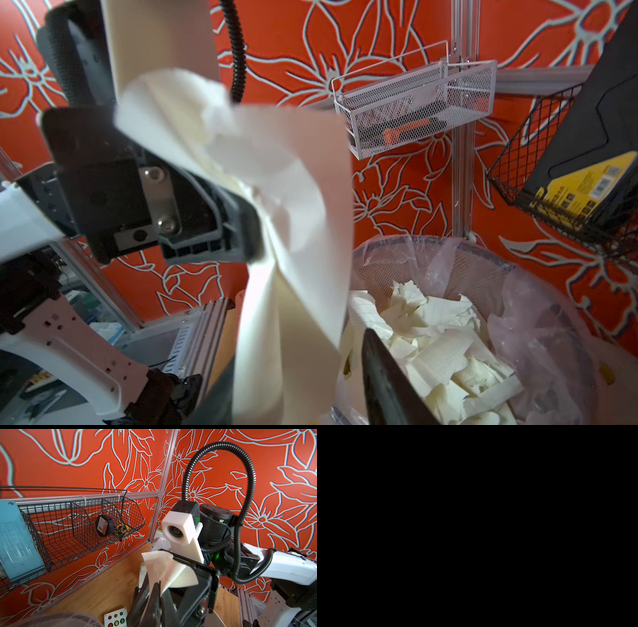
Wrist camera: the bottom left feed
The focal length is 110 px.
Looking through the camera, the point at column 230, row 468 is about 24.7 inches away.
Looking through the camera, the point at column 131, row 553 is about 31.6 inches away.
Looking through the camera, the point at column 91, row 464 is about 15.2 inches away.
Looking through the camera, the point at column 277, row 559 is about 9.7 inches away.
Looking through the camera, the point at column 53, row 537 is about 14.8 inches away.
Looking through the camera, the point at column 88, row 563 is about 21.7 inches away.
